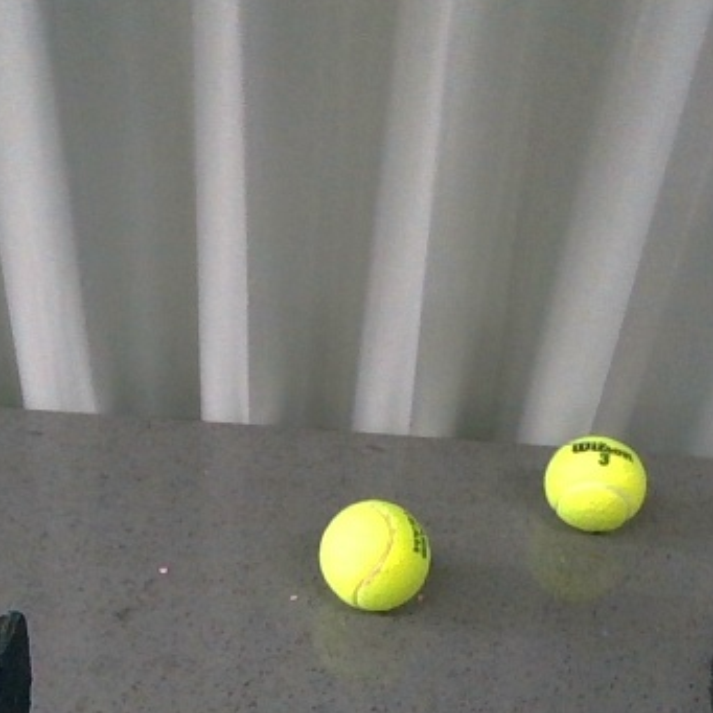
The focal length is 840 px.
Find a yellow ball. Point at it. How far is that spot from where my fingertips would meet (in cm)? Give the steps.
Where the fingertips would meet: at (360, 649), depth ≈ 10.2 cm
Yellow ball: at (596, 473), depth ≈ 57.7 cm
Ahead = object depth - fingertip depth = 57.7 - 10.2 = 47.5 cm
Right of the fingertips ≈ 20.5 cm
Down from the fingertips ≈ -2.2 cm
Total distance = sqrt(ahead^2 + right^2 + down^2) = sqrt(47.5^2 + 20.5^2 + (-2.2)^2) = 51.8 cm
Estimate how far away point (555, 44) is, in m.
0.56
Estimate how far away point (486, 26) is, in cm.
54.4
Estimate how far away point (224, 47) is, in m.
0.55
